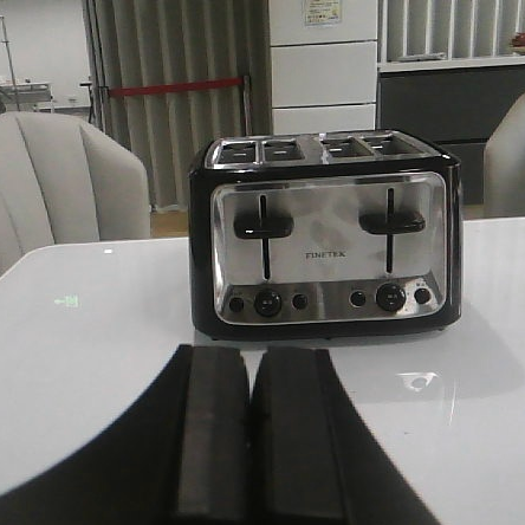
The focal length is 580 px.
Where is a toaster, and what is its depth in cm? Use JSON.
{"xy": [325, 235], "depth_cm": 52.9}
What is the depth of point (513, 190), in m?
1.644
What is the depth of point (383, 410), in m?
0.452
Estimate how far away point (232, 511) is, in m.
0.074
